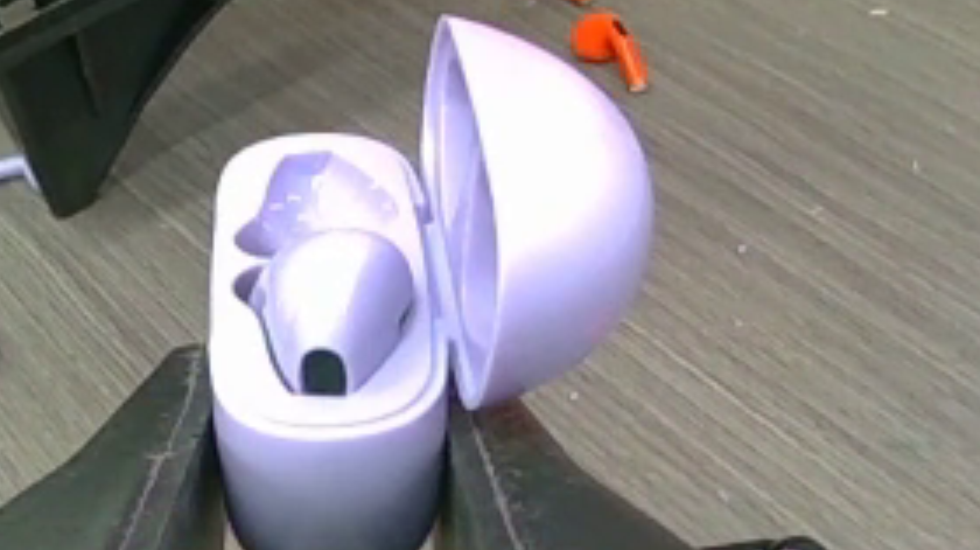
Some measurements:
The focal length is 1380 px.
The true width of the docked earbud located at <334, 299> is 0.5in.
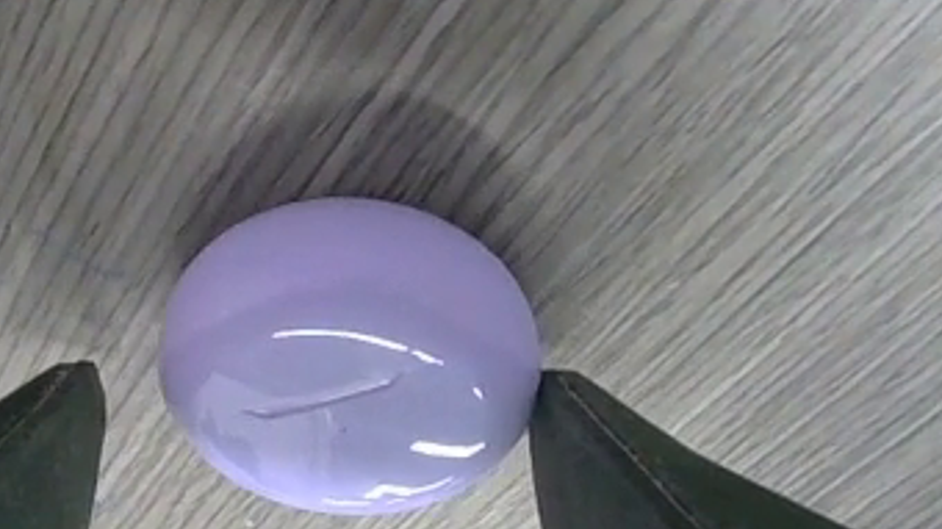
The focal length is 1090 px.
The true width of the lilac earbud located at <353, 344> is 1.9in.
